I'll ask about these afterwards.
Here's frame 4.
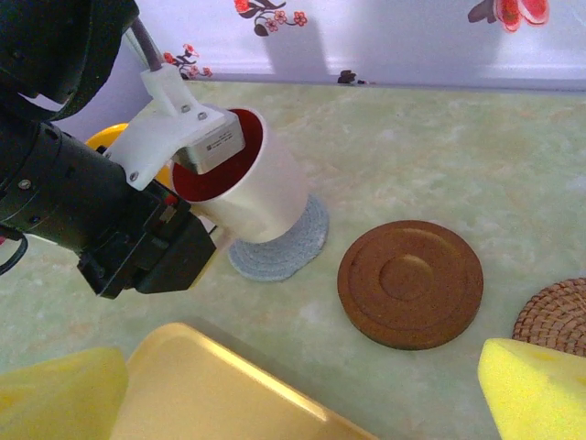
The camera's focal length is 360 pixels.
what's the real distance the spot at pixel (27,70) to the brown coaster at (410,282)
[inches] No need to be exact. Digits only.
10
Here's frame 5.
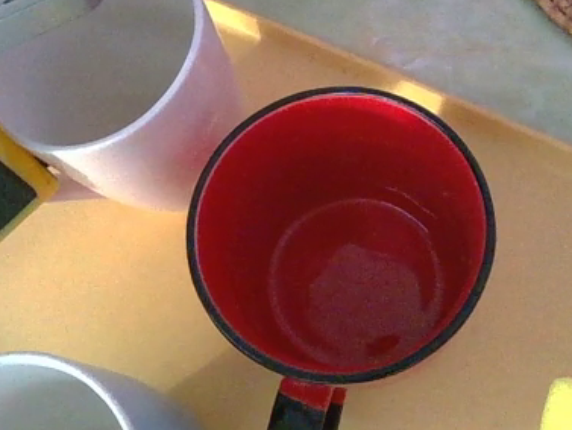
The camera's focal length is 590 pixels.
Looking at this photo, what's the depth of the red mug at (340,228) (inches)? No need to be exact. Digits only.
10
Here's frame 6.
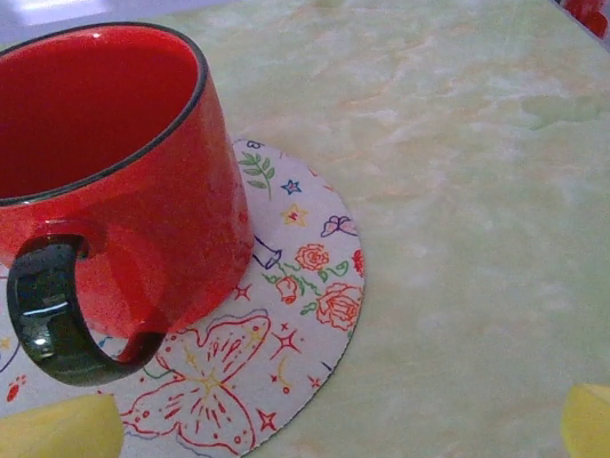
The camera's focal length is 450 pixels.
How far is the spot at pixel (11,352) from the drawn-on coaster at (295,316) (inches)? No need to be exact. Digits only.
5
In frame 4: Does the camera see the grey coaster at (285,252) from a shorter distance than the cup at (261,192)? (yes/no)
No.
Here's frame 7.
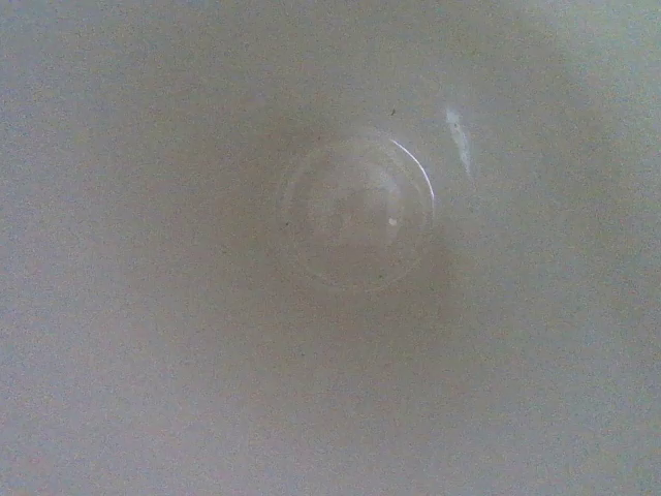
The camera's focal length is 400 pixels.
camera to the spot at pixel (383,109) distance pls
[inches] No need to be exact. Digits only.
5
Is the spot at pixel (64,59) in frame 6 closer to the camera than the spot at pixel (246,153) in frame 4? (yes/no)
Yes.
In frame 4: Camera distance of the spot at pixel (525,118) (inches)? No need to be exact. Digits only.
14
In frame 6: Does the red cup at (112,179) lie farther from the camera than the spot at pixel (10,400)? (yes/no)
No.
